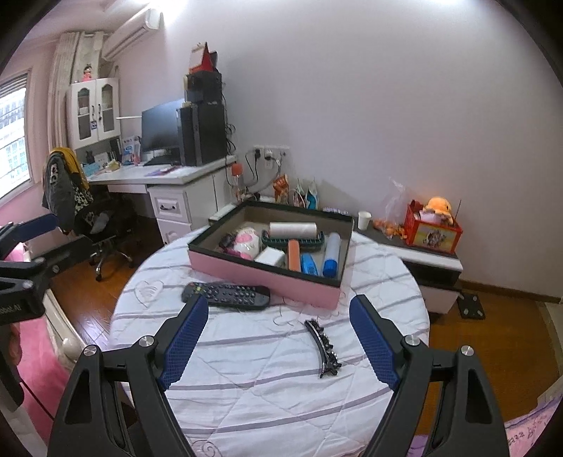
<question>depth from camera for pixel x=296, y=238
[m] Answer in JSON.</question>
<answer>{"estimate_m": 0.448}</answer>
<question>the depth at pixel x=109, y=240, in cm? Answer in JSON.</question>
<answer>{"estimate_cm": 145.8}</answer>
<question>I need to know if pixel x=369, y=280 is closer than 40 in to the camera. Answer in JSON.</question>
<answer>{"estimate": true}</answer>
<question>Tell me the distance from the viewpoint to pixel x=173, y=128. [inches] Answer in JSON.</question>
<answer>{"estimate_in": 48.7}</answer>
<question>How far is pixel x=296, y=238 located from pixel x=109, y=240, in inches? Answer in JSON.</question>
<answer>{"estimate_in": 70.8}</answer>
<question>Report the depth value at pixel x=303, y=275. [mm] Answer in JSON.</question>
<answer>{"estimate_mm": 308}</answer>
